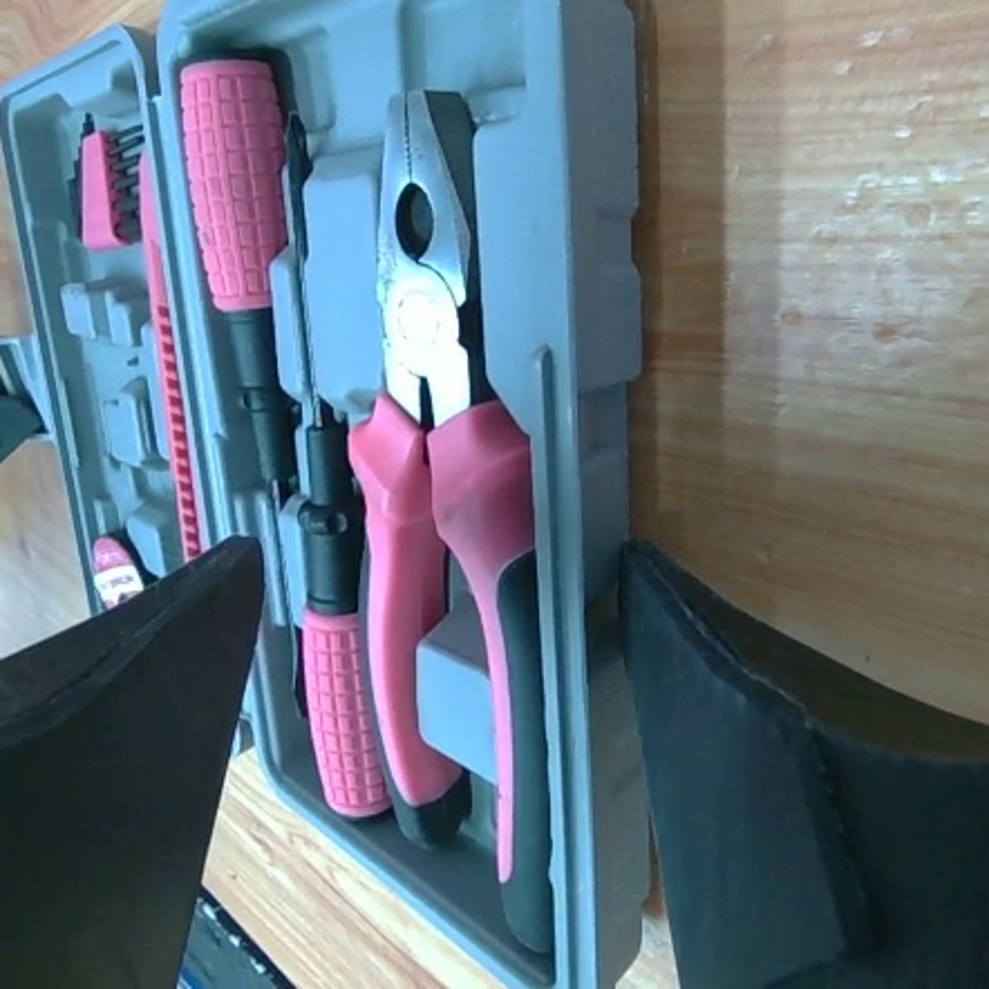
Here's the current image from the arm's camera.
### Does the hand's line of travel pass the grey plastic tool case at pixel <497, 10> at a distance of 4 cm or less? True or false?
false

### Robot, how far forward along the approach axis is the grey plastic tool case at pixel <497, 10> from your fingertips? Reply in plain English.
The grey plastic tool case at pixel <497, 10> lies ahead of the gripper tips, along the gripper axis, by 6.8 cm.

